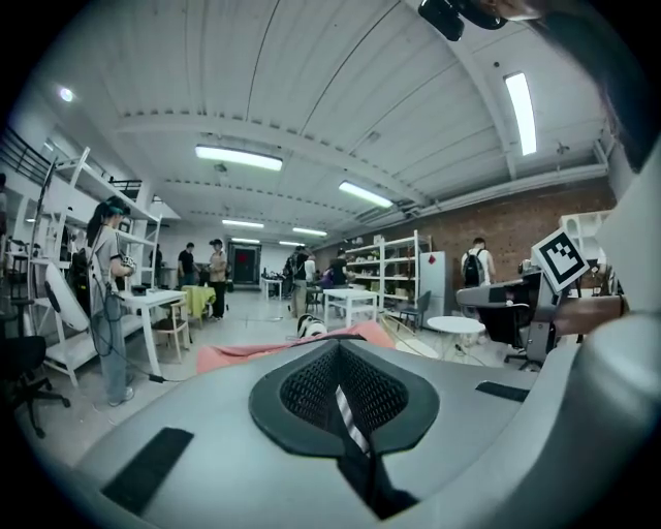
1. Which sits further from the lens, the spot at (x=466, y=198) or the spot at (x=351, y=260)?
the spot at (x=351, y=260)
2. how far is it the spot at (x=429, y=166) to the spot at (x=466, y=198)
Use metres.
0.98 metres
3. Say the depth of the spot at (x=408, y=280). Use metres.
3.15 metres
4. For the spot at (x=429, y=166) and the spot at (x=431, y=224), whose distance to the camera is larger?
the spot at (x=431, y=224)
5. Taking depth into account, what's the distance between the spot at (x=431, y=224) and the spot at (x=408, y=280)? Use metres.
1.46 metres
